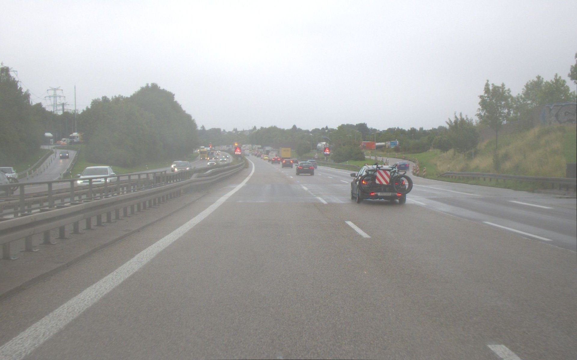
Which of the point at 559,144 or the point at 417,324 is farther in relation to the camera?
the point at 559,144

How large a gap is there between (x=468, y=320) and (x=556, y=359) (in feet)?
6.80

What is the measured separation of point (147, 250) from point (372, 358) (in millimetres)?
9749

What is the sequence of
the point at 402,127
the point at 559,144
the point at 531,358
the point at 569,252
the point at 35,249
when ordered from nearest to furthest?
the point at 531,358 < the point at 35,249 < the point at 569,252 < the point at 402,127 < the point at 559,144

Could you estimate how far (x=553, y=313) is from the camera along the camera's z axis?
1071 cm

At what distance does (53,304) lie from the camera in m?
11.1

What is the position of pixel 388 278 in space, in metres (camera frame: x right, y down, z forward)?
(1.35, 1.35, 13.66)

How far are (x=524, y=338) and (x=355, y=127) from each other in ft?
90.3

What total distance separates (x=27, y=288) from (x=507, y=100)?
229 feet

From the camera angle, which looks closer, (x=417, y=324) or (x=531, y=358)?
(x=531, y=358)

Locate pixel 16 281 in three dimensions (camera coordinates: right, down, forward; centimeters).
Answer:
(-325, 126, 1241)

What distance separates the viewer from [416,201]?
36.2 meters

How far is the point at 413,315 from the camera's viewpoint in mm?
10361

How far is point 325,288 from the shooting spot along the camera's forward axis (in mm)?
12414

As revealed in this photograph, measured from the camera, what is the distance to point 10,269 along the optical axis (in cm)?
1376

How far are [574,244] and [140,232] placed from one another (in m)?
8.73

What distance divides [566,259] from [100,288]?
26.4ft

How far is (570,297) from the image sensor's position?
11865mm

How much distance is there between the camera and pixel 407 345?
8.67 meters

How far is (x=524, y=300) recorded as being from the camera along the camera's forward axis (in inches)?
458

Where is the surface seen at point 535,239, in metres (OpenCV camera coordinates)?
(5.03, 1.27, 20.78)

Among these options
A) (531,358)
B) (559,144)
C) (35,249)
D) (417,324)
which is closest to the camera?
(531,358)

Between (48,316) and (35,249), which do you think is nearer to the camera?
(48,316)
